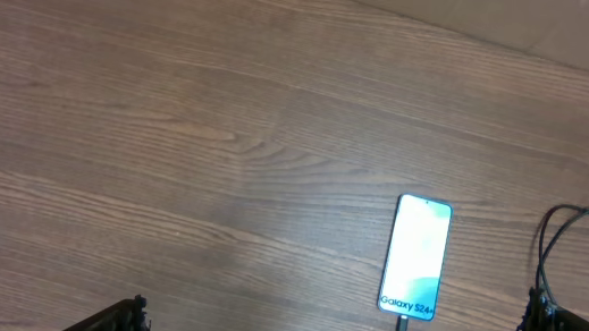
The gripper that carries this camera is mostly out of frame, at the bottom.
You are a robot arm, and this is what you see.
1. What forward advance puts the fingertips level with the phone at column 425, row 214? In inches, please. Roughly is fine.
14 in
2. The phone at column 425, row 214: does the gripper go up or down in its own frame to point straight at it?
down
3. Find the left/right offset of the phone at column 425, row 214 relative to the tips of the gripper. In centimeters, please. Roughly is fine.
right: 14 cm
